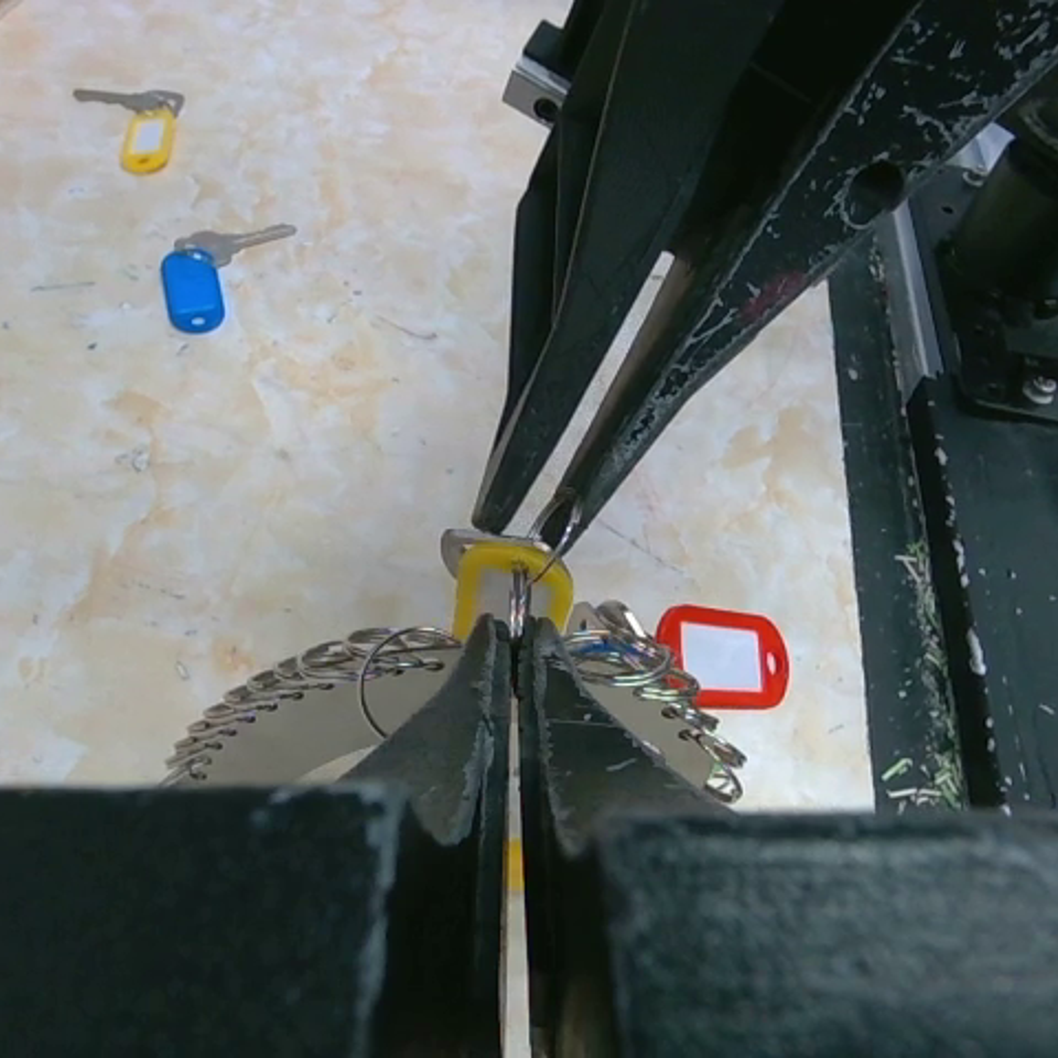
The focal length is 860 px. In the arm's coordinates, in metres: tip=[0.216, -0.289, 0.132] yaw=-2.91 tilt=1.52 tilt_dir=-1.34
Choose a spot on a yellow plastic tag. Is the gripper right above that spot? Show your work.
Yellow plastic tag: pixel (486, 567)
Where the gripper would land: (492, 852)
Error right in the image ≈ -0.006 m
Error up in the image ≈ 0.017 m
Image right, in the arm's axes = (cos(yaw), sin(yaw)) = (cos(-2.91), sin(-2.91)) = (-0.973, -0.230)
Image up, in the arm's axes = (-sin(yaw), cos(yaw)) = (0.230, -0.973)
Move = error right × image right + error up × image up = -0.006 × (-0.973, -0.230) + 0.017 × (0.230, -0.973) = (0.010, -0.015) m
Goal = tip + move = (0.216, -0.289) + (0.010, -0.015) = (0.226, -0.304) m
Distance to move = √(0.010² + (-0.015)²) = 0.018 m
Lined up (within 0.02 m)? 0.018 < 0.02, so yes
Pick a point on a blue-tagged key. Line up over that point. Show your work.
Blue-tagged key: pixel (186, 270)
Where the gripper would land: (492, 852)
Error right in the image ≈ -0.135 m
Error up in the image ≈ 0.227 m
Image right, in the arm's axes = (cos(yaw), sin(yaw)) = (cos(-2.91), sin(-2.91)) = (-0.973, -0.230)
Image up, in the arm's axes = (-sin(yaw), cos(yaw)) = (0.230, -0.973)
Move = error right × image right + error up × image up = -0.135 × (-0.973, -0.230) + 0.227 × (0.230, -0.973) = (0.184, -0.190) m
Goal = tip + move = (0.216, -0.289) + (0.184, -0.190) = (0.400, -0.479) m
Distance to move = √(0.184² + (-0.190)²) = 0.264 m
Lined up before moving (within 0.02 m)? 0.264 ≥ 0.02, so no
